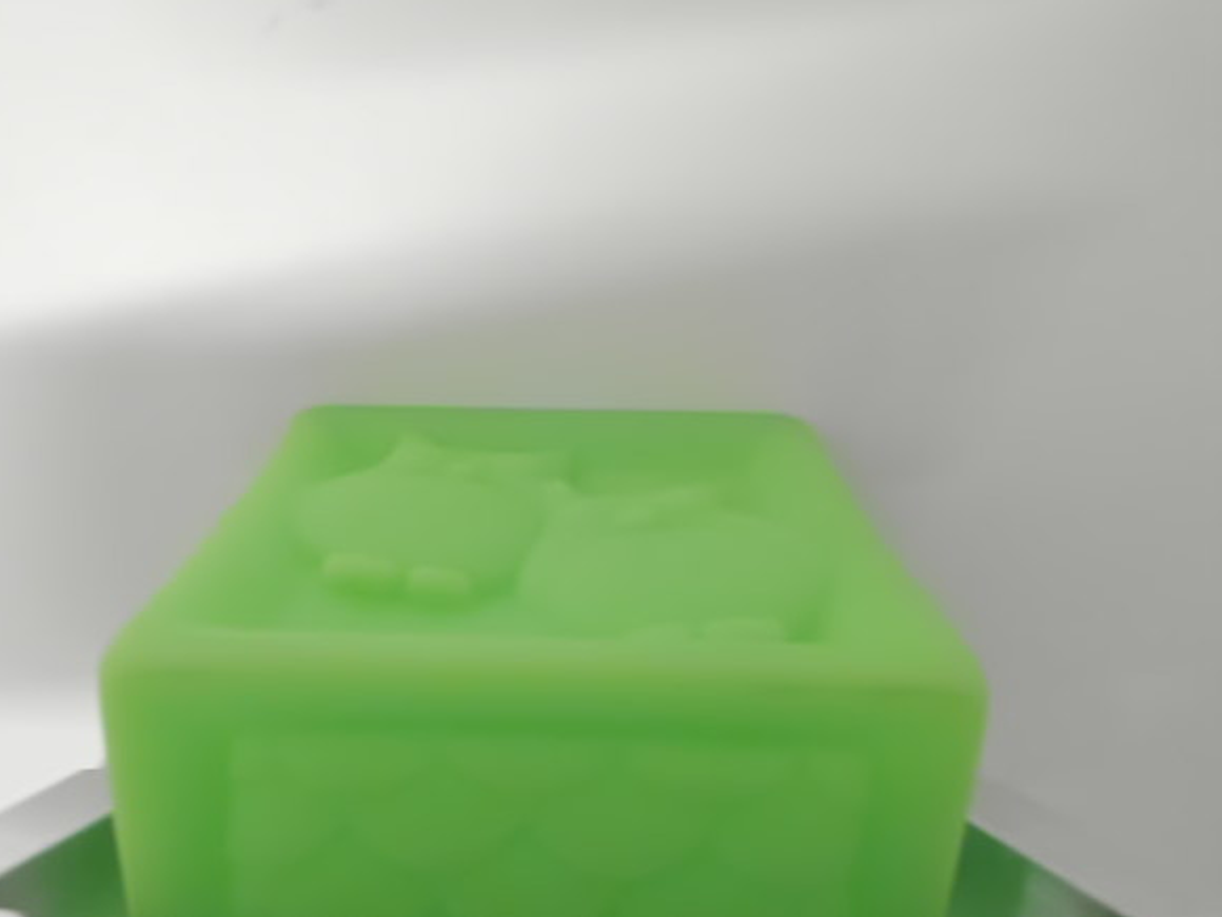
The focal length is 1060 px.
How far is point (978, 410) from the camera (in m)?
0.113
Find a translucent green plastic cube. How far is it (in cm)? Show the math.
Pixel: (494, 669)
Opposite edges: (104, 669), (976, 669)
Size in pixels = 976 - 104 = 872 px
True size ≈ 5.8 cm
Distance from the camera = focal length * true size / size in pixels = 1060 * 5.8 / 872 = 7.1 cm
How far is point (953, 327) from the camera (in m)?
0.111
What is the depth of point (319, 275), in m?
0.110
